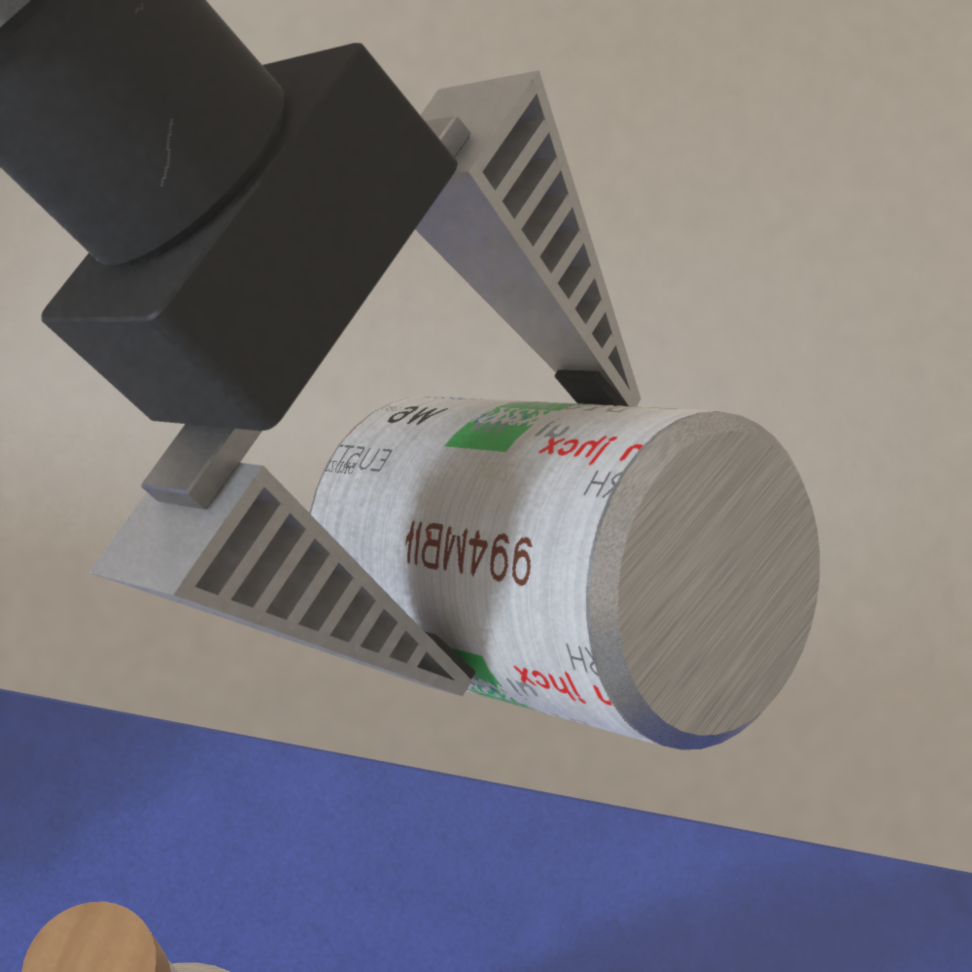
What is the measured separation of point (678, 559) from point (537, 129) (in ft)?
0.327

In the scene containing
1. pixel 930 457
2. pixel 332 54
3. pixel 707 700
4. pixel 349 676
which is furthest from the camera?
pixel 930 457

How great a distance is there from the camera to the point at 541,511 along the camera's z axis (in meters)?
0.326

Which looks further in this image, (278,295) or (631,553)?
(631,553)

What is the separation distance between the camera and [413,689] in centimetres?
163.5

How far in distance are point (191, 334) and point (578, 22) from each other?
6.794 feet

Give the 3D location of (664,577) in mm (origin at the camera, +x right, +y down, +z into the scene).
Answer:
(37, 19, 319)

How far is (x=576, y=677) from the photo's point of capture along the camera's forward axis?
0.322 meters

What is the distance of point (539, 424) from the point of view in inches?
13.74

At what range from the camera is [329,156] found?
0.962 feet

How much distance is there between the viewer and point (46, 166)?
274 millimetres

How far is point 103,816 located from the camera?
0.610m

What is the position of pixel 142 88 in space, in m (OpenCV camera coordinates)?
(-0.060, -0.069, 0.268)

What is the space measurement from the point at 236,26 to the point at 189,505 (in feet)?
6.874

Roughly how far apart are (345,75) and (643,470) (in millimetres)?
98

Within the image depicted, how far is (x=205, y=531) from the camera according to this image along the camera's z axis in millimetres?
295
